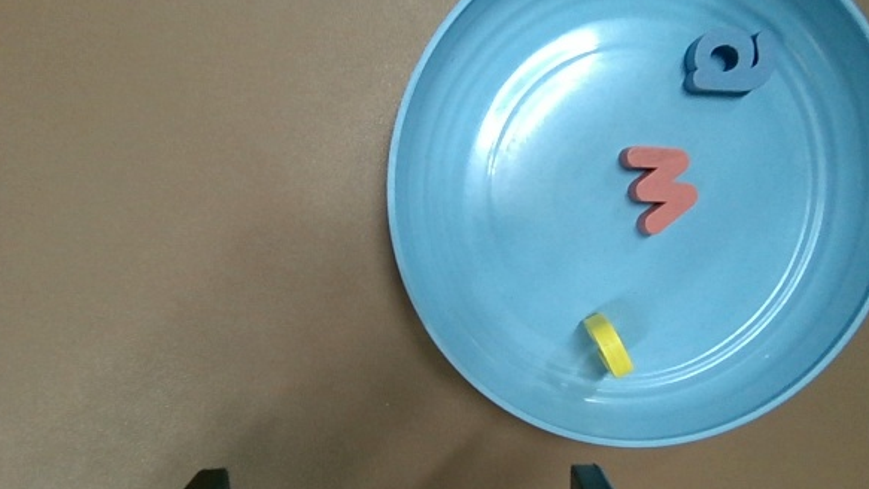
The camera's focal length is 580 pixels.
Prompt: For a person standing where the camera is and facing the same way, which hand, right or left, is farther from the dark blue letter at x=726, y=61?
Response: left

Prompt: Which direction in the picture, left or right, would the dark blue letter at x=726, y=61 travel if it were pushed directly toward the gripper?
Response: left

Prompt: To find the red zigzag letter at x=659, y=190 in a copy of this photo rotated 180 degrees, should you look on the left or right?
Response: left

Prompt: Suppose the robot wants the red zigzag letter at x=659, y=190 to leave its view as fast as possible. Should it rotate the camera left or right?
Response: left

